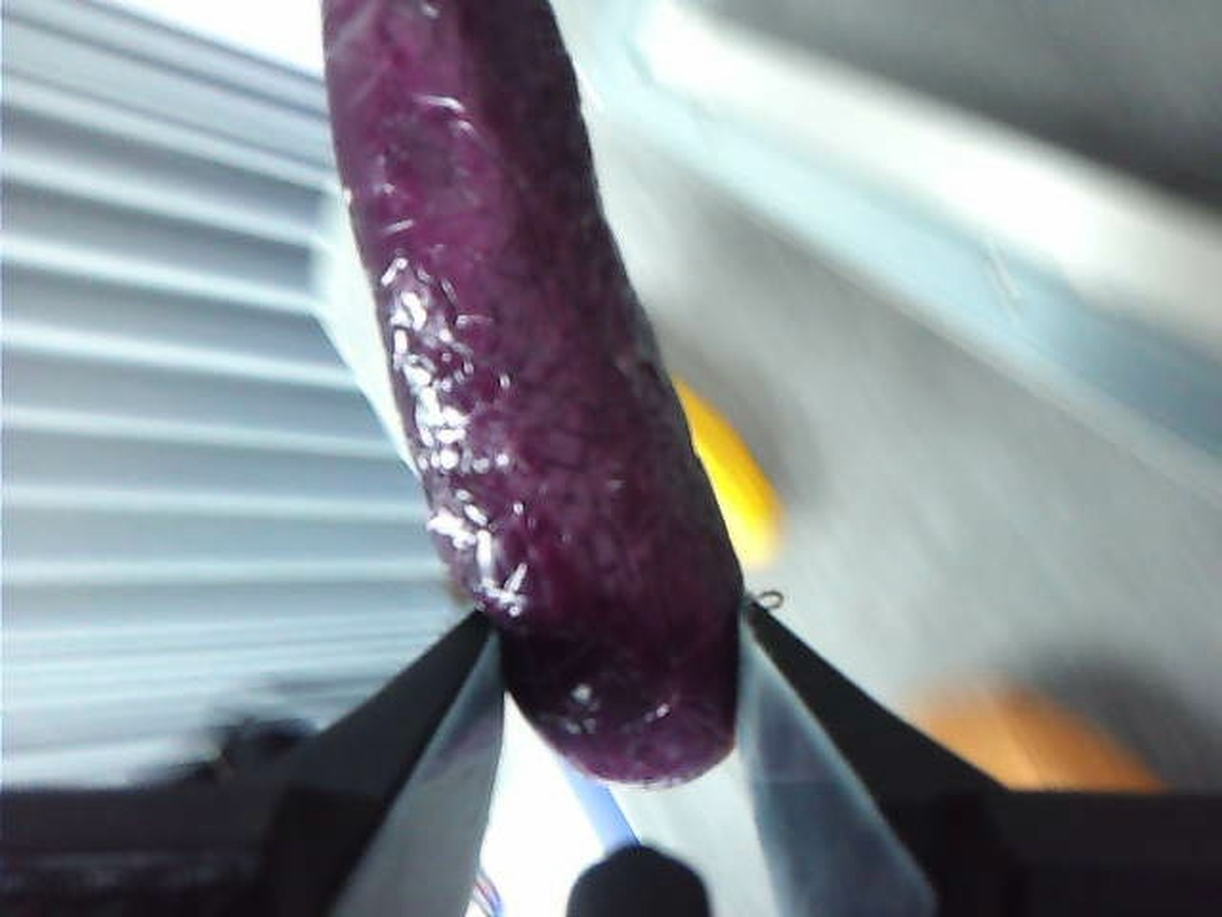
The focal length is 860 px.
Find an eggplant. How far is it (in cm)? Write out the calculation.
Position in the image: (537, 423)
Endpoints: (403, 423), (653, 340)
Size in the image = √((653 − 403)² + (423 − 340)²) = 263 px
True size ≈ 3.5 cm
Distance from the camera = focal length × true size / size in the image = 860 × 3.5 / 263 = 11.4 cm
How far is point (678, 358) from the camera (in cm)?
35.8
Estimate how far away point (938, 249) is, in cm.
26.8
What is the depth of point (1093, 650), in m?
0.23
